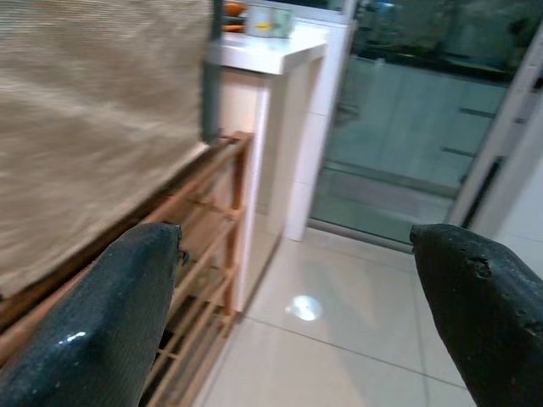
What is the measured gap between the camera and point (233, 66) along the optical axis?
0.652m

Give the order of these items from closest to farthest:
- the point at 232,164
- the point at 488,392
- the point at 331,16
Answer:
1. the point at 488,392
2. the point at 232,164
3. the point at 331,16

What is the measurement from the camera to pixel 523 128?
1.098 metres

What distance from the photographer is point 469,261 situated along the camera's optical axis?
7.4 centimetres

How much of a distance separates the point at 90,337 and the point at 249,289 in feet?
3.112

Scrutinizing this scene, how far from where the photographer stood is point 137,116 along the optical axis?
14.21 inches

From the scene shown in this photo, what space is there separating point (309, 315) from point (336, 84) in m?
0.724

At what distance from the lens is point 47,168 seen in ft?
0.908

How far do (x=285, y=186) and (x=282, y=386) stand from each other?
1.848 feet

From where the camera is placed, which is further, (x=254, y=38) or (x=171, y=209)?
(x=254, y=38)

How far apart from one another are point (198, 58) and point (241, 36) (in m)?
0.485

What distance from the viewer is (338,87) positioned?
1138 mm

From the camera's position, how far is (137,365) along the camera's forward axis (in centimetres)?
7.1

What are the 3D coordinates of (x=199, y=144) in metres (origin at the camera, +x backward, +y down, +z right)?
(-0.519, -0.081, -0.109)

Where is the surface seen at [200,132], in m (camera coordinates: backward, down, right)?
(-0.514, -0.098, -0.107)

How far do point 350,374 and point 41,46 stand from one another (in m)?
0.954

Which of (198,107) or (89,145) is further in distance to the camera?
(198,107)

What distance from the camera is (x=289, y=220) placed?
132.0 cm

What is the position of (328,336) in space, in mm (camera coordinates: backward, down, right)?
(-998, 401, 163)

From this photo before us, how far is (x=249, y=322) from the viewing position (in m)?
1.010

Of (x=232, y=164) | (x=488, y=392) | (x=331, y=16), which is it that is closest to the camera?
(x=488, y=392)

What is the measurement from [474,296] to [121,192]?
358mm

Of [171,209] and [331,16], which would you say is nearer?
[171,209]
